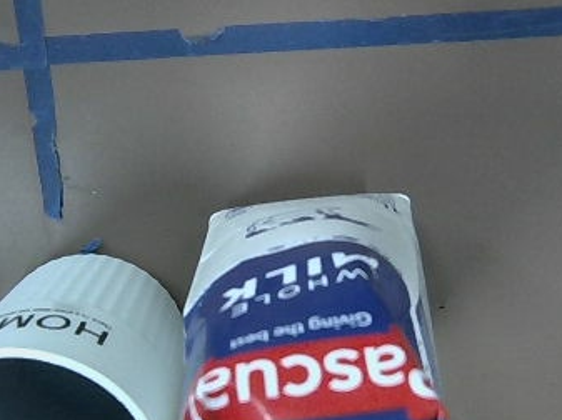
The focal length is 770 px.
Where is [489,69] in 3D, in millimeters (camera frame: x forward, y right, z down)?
(290, 77, -52)

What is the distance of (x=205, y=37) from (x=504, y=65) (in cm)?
11.0

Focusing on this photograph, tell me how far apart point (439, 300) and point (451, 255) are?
2.0cm

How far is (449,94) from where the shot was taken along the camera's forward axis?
29.3 cm

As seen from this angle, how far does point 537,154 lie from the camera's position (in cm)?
29.8

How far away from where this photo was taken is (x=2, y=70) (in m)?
0.291

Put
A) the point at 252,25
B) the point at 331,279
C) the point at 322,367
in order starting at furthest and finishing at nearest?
the point at 252,25
the point at 331,279
the point at 322,367

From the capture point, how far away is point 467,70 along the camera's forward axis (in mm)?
290

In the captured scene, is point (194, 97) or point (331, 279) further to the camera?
point (194, 97)

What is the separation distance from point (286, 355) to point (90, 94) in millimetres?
177

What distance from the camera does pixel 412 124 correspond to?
29.5 centimetres

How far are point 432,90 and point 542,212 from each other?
0.215ft

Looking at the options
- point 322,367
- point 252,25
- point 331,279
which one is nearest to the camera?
point 322,367

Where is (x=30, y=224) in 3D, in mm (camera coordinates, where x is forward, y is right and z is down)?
(307, -100, 6)

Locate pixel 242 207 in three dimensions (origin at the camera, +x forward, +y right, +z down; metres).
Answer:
(0.277, -0.014, -0.001)

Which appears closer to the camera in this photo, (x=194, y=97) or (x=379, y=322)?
(x=379, y=322)

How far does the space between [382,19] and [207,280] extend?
0.134 metres

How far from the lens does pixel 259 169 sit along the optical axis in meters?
0.300

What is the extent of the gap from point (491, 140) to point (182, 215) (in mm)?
122

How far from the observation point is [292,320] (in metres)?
0.157

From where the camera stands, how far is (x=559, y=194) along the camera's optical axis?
11.90 inches

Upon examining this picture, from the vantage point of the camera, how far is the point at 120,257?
0.311 metres

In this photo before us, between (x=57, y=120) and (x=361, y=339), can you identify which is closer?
(x=361, y=339)
